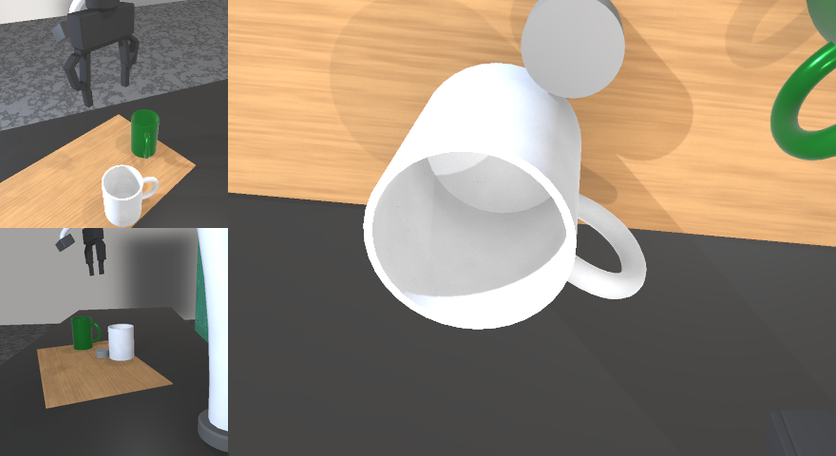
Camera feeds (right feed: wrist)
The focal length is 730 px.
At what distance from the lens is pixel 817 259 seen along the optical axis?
35.0 cm

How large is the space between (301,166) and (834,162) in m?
0.244

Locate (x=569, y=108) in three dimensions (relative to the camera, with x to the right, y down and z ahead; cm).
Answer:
(1.6, -5.2, 31.5)

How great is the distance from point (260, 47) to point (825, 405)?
335mm

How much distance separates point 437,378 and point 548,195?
0.433 feet

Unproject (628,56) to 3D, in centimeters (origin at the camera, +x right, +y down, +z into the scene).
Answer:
(4.1, -7.2, 30.8)

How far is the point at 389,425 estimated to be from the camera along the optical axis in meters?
0.423

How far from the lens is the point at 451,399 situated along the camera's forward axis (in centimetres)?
41.1

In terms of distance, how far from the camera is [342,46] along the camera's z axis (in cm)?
31.6

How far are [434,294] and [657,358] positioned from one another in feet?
0.513

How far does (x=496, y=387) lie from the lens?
40.4 centimetres

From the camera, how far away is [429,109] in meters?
0.286

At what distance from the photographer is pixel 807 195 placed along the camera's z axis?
33.2cm

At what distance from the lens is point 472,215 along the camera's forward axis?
0.337 meters

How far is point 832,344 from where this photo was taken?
14.69 inches

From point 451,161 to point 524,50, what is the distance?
6.8 cm

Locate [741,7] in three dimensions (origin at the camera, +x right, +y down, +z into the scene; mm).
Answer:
(85, -90, 295)
